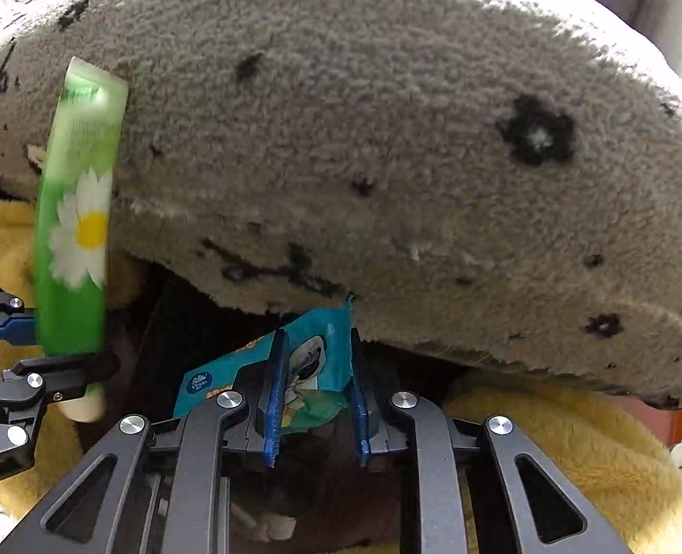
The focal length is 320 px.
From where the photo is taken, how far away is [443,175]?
10.2 cm

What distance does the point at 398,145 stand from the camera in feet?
0.323

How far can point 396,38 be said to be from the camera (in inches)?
3.08

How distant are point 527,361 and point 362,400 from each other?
16.4 centimetres

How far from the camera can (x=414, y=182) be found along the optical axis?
107mm

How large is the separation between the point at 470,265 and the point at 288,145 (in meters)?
0.088

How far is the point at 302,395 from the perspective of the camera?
0.346ft

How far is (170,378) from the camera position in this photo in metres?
0.267

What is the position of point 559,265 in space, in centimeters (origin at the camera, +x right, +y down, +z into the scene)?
(9.4, -0.3, 11.4)

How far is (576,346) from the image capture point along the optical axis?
0.512 ft

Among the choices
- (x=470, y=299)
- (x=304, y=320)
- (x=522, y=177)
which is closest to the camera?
(x=522, y=177)

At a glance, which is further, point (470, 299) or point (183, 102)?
point (470, 299)

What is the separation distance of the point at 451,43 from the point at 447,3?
17 millimetres

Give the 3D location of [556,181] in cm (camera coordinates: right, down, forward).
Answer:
(7.6, -3.2, 8.9)

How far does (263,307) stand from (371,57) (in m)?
0.183

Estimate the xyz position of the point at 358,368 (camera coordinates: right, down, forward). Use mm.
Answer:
(6, 29, 98)

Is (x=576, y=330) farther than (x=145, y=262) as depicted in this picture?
No

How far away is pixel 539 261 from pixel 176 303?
29.3 centimetres

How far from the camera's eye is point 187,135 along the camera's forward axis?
0.374 feet

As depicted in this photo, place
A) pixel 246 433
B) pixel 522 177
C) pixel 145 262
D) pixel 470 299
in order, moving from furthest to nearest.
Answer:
pixel 145 262 → pixel 470 299 → pixel 522 177 → pixel 246 433

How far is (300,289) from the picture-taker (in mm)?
192

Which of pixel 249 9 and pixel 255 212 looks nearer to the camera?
pixel 249 9

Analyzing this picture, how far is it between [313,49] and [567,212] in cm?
10.6
